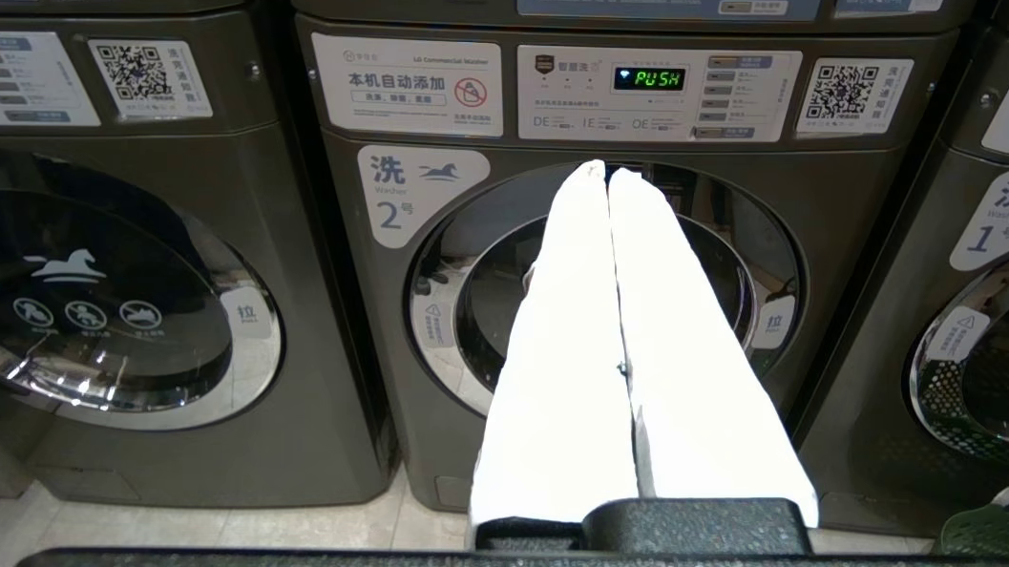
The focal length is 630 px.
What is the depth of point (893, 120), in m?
0.67
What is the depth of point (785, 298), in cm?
84.4
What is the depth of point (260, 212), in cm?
76.4
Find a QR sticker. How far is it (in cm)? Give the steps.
Location: (148, 69)
Endpoints: (104, 79), (200, 79)
Span in pixels = 200 − 104 = 96 px
Actual span ≈ 9.5 cm
Distance from the camera = focal length × actual span / span in pixels = 630 × 9.5 / 96 = 62.3 cm
